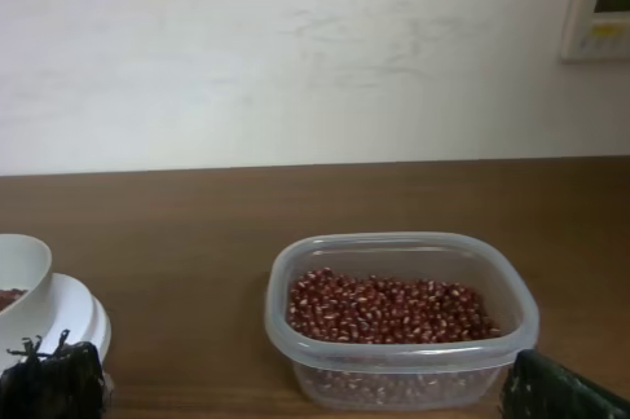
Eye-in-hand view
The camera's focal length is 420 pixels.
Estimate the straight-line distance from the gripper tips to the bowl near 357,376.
15.9 cm

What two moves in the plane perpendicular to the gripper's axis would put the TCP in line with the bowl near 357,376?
right 2.7 cm, down 11.3 cm

